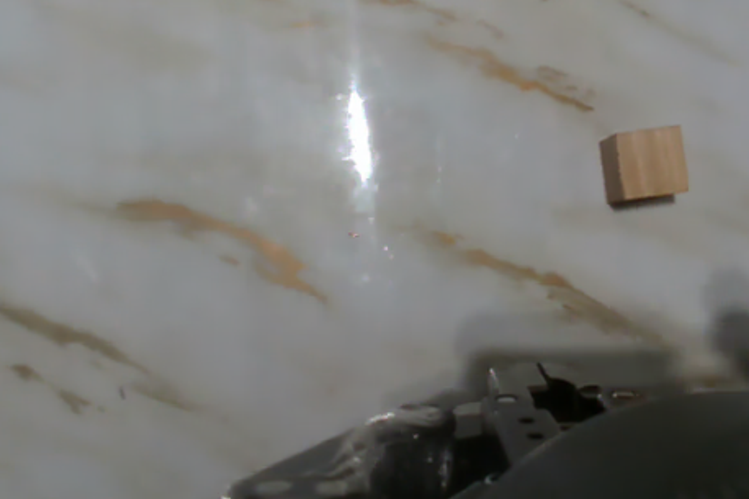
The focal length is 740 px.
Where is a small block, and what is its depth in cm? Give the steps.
Pixel: (641, 154)
Edges: (604, 170), (684, 158)
Size in pixels = √((684 - 604)² + (170 - 158)²) = 81 px
Real size ≈ 3.6 cm
Depth = focal length × real size / size in pixels = 740 × 3.6 / 81 = 32.9 cm
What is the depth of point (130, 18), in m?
0.361
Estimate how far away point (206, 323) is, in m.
0.356
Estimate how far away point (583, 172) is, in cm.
36.1
